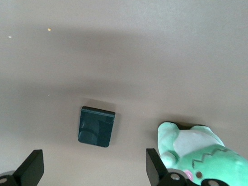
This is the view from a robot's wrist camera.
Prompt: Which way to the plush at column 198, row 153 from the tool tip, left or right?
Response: right

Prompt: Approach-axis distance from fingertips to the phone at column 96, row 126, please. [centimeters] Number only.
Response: 20.4

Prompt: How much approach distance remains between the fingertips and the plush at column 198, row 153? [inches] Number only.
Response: 2.7

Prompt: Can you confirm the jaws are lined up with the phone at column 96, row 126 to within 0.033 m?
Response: No

